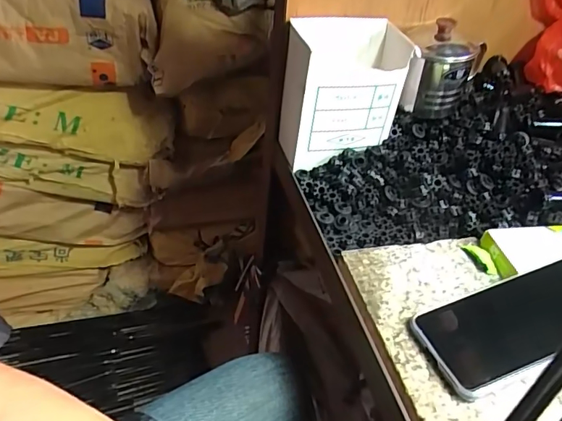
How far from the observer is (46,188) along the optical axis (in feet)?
3.572

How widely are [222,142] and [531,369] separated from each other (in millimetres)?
868

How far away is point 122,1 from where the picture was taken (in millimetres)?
836

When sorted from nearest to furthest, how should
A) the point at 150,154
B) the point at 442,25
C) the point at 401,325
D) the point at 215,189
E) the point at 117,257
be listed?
1. the point at 401,325
2. the point at 442,25
3. the point at 150,154
4. the point at 215,189
5. the point at 117,257

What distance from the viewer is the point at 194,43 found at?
0.963m

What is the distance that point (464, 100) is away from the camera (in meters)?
0.575

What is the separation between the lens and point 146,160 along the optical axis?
3.382ft

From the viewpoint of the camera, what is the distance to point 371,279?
41.0 cm

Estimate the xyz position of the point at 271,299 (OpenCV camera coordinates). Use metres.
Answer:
(-0.017, 0.157, 0.818)

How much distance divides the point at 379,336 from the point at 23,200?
3.297 ft

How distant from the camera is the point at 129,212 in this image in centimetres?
121.7

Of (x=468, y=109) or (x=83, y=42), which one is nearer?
(x=468, y=109)

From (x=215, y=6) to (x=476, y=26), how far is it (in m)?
0.555

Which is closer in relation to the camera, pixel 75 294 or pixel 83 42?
pixel 83 42

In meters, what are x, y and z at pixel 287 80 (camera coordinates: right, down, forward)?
(0.007, -0.150, 0.538)

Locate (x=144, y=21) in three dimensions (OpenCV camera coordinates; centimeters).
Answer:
(-25.3, -35.1, 86.5)

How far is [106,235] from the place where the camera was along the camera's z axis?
1.224 m

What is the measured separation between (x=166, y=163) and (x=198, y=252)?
0.366 meters

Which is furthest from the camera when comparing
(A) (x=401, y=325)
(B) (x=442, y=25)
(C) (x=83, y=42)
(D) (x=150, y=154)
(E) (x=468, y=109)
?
(D) (x=150, y=154)

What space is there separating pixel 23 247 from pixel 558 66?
1.212 m

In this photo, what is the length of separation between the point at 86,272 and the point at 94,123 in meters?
0.487

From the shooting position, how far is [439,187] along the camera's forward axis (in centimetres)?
51.4

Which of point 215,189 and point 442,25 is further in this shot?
point 215,189
